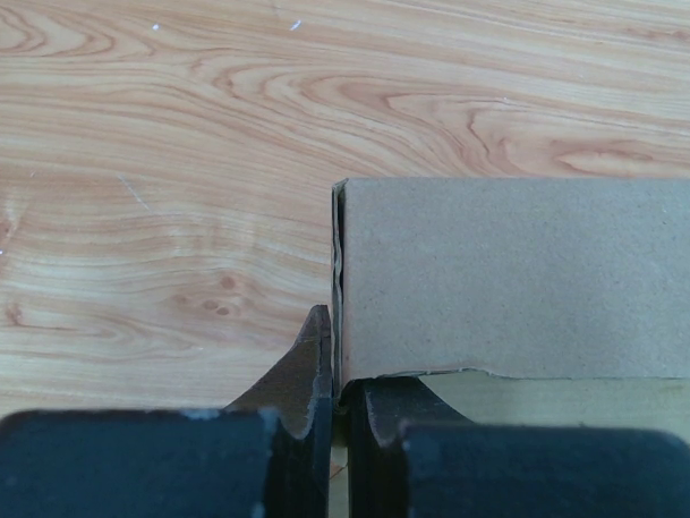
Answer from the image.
**Question:** I'm wondering how far the point at (296, 31) is from the upright wall seen at (571, 274).
A: 12.6 cm B: 18.5 cm C: 8.7 cm
**Answer:** B

**Question:** Is the point at (399, 84) less than 14 cm away from where the picture was taken?
A: Yes B: No
**Answer:** B

**Question:** Is it the case that the upright wall seen at (571, 274) is closer to the camera than the point at (296, 31)?
A: No B: Yes
**Answer:** B

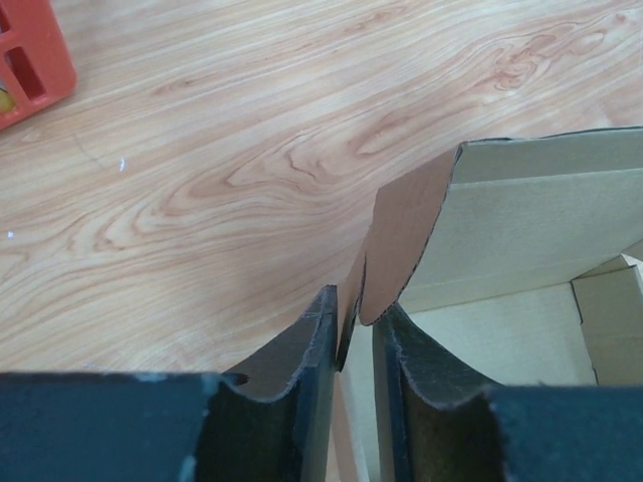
**Question:** I'm wondering how far the box seen at (568, 201) is from the point at (6, 128).
A: 44.2 cm B: 27.8 cm
**Answer:** B

**Question:** Is the box seen at (568, 201) less than 6 cm away from where the picture was taken?
A: Yes B: No
**Answer:** B

**Question:** Is it the case that the point at (265, 215) is closer to the camera than the point at (570, 208)?
A: Yes B: No
**Answer:** B

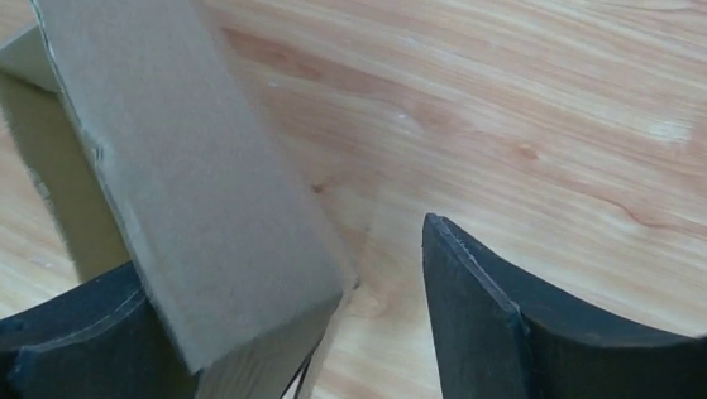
**Question:** I'm wondering how far the point at (534, 46) is from the paper box seen at (172, 118).
A: 22.5 cm B: 55.8 cm C: 35.4 cm
**Answer:** A

**Question:** Is the point at (161, 250) less than 20 cm away from where the picture was taken?
A: No B: Yes
**Answer:** B

**Question:** Is it the case that the point at (430, 225) is closer to the camera than the paper box seen at (172, 118)?
A: Yes B: No
**Answer:** B

